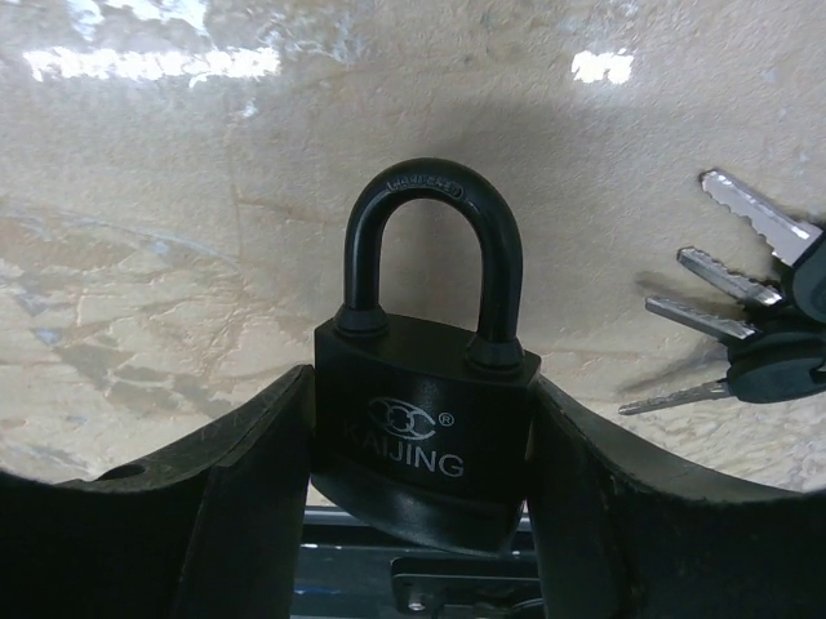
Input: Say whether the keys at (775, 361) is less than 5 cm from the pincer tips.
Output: No.
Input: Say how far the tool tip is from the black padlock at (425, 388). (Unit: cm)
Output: It's 4.0 cm.
